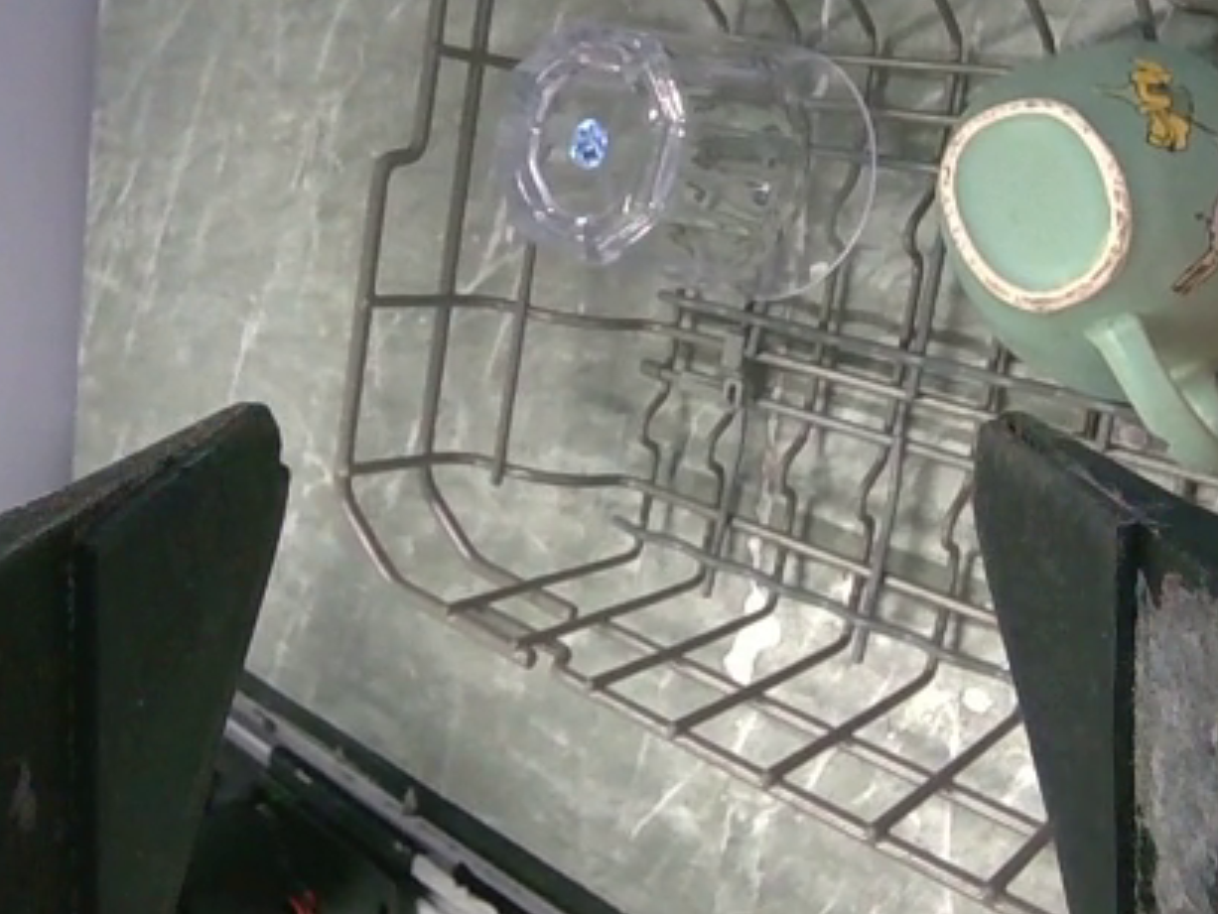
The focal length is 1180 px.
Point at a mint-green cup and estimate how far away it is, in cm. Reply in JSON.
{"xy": [1115, 189], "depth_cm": 25.5}
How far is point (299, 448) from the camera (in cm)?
56.8
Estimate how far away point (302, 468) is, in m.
0.568
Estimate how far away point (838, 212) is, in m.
0.381
